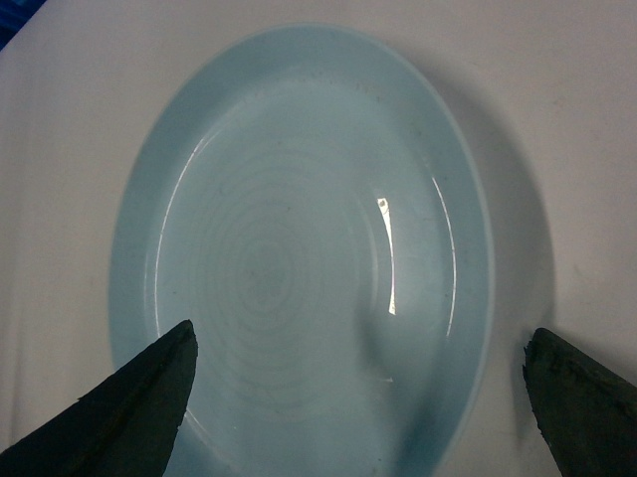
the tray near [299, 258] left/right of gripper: left
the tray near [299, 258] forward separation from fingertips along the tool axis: 5.1 cm
